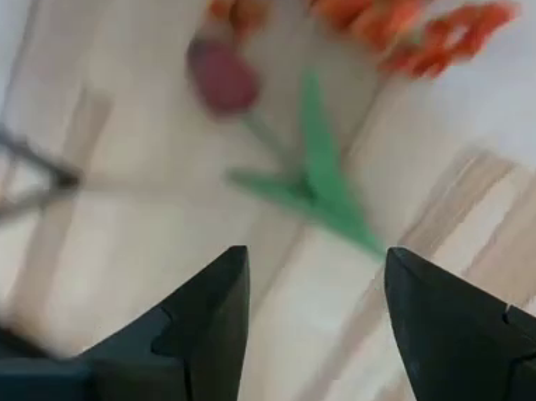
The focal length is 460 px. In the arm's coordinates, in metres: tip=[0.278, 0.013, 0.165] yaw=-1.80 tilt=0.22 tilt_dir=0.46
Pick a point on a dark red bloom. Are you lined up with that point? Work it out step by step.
Dark red bloom: at (222, 76)
Going straight down, the gripper lands at: (335, 173)
Error right in the image ≈ -0.061 m
Error up in the image ≈ 0.055 m
Image right, in the arm's axes = (cos(yaw), sin(yaw)) = (cos(-1.80), sin(-1.80)) = (-0.227, -0.974)
Image up, in the arm's axes = (-sin(yaw), cos(yaw)) = (0.974, -0.227)
Move = error right × image right + error up × image up = -0.061 × (-0.227, -0.974) + 0.055 × (0.974, -0.227) = (0.067, 0.047) m
New position = tip + move = (0.278, 0.013) + (0.067, 0.047) = (0.345, 0.060) m
Distance to move = √(0.067² + 0.047²) = 0.082 m
Lined up (within 0.02 m)? 0.082 ≥ 0.02, so no
